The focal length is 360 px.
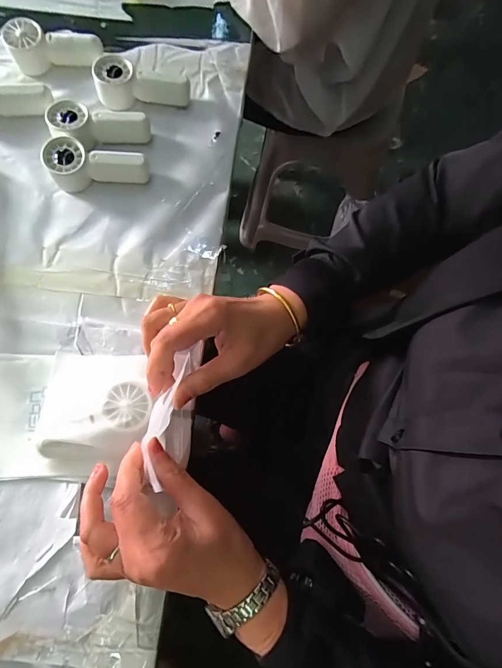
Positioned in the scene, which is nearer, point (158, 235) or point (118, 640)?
point (118, 640)

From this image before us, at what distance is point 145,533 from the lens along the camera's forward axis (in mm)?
226

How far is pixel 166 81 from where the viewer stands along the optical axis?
1.406 ft

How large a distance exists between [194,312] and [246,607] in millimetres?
226

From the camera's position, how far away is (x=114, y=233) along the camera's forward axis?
1.283 ft

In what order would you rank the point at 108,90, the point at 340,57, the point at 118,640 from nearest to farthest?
the point at 118,640
the point at 108,90
the point at 340,57

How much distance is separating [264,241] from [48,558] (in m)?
1.051

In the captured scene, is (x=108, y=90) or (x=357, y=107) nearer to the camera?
(x=108, y=90)

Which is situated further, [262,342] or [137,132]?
[137,132]

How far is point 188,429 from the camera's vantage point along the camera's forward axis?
33.6cm

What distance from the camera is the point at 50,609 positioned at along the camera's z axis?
27.8 cm

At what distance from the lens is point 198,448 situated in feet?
1.442

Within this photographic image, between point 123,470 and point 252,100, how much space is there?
772 mm

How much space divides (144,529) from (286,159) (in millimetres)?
863

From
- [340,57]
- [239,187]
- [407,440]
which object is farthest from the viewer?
[239,187]

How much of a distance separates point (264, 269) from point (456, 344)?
1007 millimetres

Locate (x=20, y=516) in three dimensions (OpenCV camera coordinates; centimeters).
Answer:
(-21.1, 16.7, 29.8)

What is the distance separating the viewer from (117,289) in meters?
0.374

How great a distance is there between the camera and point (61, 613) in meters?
0.278

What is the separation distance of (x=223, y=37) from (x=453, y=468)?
1.858 feet

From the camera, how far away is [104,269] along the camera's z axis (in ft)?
1.246

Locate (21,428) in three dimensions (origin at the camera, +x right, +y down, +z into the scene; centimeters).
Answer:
(-22.1, 9.2, 31.9)

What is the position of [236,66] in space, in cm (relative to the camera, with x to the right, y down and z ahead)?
(-2.2, -34.2, 48.3)
